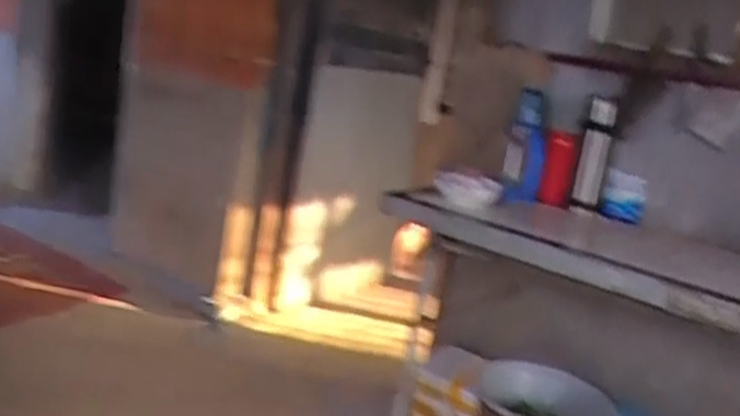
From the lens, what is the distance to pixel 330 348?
2943 millimetres

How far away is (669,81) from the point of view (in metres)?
1.763

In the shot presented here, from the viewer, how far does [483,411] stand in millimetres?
1785

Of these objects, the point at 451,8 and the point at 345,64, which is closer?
the point at 451,8

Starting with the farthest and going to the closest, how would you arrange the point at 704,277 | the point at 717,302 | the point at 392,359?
the point at 392,359, the point at 704,277, the point at 717,302

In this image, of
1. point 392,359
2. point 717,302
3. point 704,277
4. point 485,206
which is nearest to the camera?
point 717,302

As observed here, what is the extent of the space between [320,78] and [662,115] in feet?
3.211

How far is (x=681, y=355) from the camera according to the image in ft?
6.094

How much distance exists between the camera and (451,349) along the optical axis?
7.726ft

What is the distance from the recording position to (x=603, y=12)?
1.712 m

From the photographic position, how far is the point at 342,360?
287.3 cm

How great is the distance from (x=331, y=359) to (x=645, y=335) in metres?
1.374

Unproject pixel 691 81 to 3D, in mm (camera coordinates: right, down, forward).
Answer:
(728, -286, 1737)

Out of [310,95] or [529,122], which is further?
[310,95]

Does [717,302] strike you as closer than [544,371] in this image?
Yes

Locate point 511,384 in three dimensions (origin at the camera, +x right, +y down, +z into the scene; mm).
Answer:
(353, 440, 1909)

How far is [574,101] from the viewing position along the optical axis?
1.715 metres

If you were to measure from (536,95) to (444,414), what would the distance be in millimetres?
998

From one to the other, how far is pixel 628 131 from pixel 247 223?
5.144ft

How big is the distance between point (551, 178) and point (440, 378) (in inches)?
31.65

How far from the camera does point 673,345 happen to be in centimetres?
185.4

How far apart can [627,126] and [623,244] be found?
300 mm

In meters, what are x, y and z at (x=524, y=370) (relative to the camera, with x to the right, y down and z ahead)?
(0.398, 0.417, 1.969)
